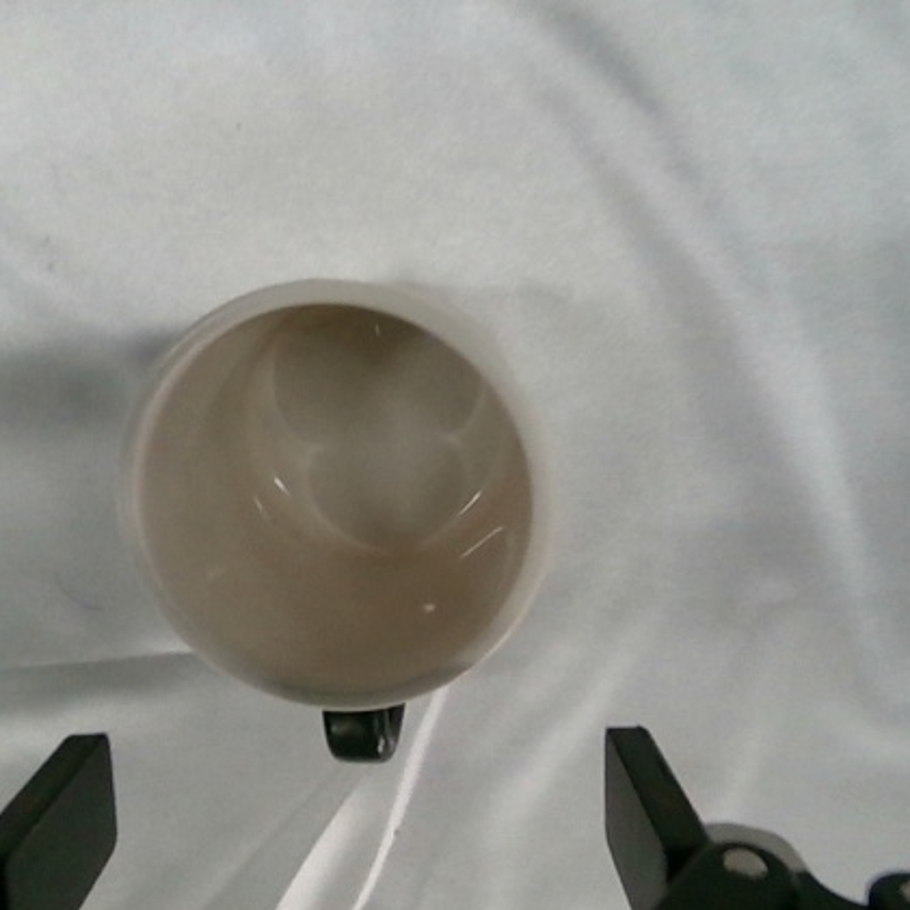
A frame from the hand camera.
Question: If the gripper were to line up with the cloth at (755, 180), would it shift left or right?
Answer: right

Question: With 4 cm more along my pointing direction, would I still be short of the cup at (333, 504)? True or false?
Answer: true

Question: How deep is the cloth at (755, 180) relative to the fingertips, in the gripper's pointing direction? A rough figure will do.
Answer: about 8 cm

